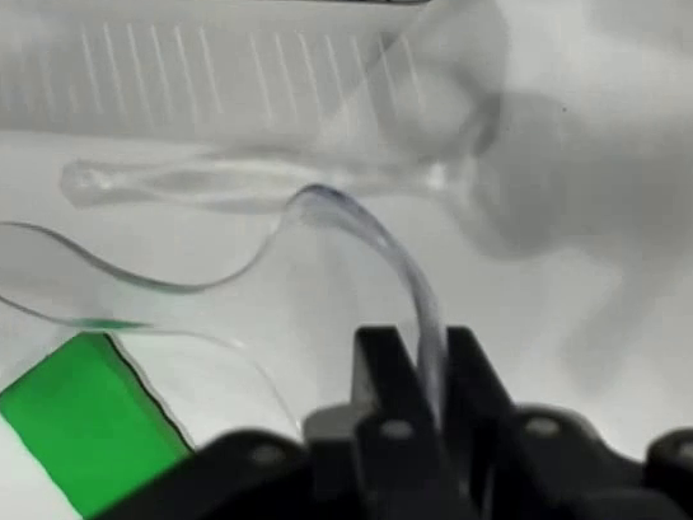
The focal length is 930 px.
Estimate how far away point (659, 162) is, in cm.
34.6
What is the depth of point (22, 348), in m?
0.413
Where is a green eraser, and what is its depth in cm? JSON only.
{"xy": [79, 408], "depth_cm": 39.4}
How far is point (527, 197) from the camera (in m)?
0.358
